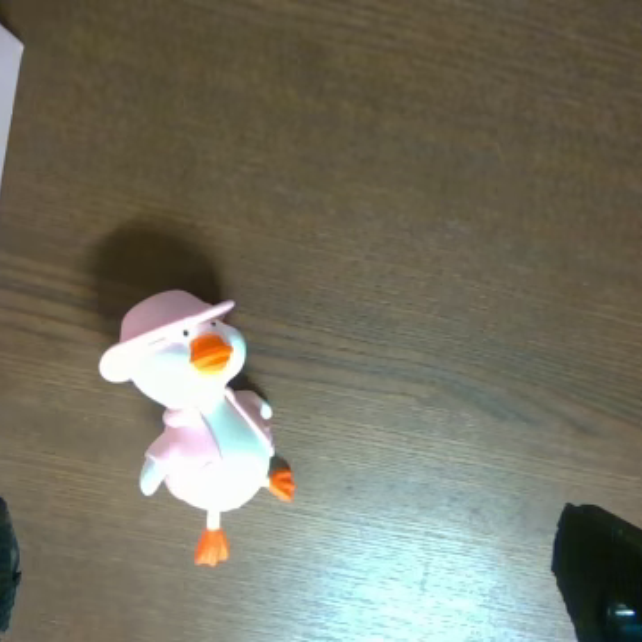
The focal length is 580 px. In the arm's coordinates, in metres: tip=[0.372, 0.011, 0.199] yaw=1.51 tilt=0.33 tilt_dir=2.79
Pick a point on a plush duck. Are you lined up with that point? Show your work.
Plush duck: pixel (177, 355)
Going straight down, the gripper lands at: (254, 342)
Gap right in the picture ≈ -0.034 m
Gap up in the picture ≈ 0.003 m
Picture right, in the arm's axes = (cos(yaw), sin(yaw)) = (cos(1.51), sin(1.51)) = (0.061, 0.998)
Picture up, in the arm's axes = (-sin(yaw), cos(yaw)) = (-0.998, 0.061)
Move = gap right × picture right + gap up × picture up = -0.034 × (0.061, 0.998) + 0.003 × (-0.998, 0.061) = (-0.005, -0.034) m
Target = tip + move = (0.372, 0.011) + (-0.005, -0.034) = (0.367, -0.023) m
Length of the move = √((-0.005)² + (-0.034)²) = 0.034 m
Lined up (within 0.02 m)? 0.034 ≥ 0.02, so no
